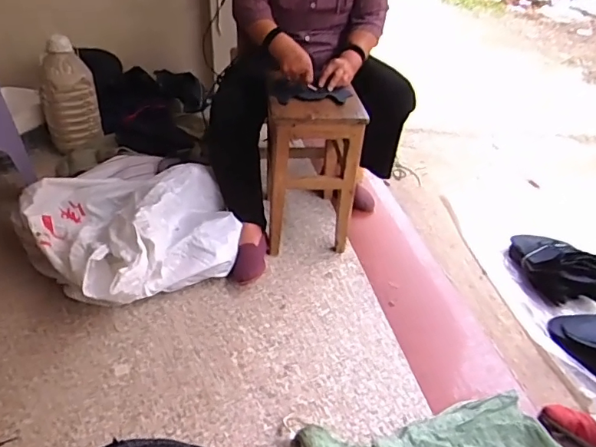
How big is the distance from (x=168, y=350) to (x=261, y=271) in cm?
33.7

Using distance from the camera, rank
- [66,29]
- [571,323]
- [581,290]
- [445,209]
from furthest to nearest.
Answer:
[66,29]
[445,209]
[581,290]
[571,323]

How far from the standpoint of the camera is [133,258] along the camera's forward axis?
1083mm

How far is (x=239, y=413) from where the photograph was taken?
3.328 ft

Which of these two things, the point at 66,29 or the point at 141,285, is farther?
the point at 66,29

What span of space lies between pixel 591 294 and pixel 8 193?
6.177ft

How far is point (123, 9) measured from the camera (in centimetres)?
219.7

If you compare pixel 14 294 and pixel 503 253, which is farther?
pixel 503 253

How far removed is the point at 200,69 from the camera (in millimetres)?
2214

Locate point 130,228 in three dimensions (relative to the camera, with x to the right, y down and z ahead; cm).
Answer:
(-40.0, 1.2, 116.4)

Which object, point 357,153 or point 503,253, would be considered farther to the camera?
point 503,253

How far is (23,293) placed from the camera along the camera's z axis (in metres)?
1.212

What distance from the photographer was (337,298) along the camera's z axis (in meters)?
1.324

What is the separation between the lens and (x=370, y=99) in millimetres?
1590

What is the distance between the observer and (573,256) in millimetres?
1454

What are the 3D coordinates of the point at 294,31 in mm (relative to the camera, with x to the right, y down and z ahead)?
(-12, -557, 1426)

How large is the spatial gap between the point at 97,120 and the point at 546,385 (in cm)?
162.3

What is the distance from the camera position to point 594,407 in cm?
114.1

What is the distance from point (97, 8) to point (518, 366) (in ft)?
7.225

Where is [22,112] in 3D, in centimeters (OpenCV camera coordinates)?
(-100.2, -40.3, 173.6)

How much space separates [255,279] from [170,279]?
0.741ft

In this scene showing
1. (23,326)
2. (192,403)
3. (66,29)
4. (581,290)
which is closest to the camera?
(192,403)

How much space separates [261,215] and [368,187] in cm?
42.9
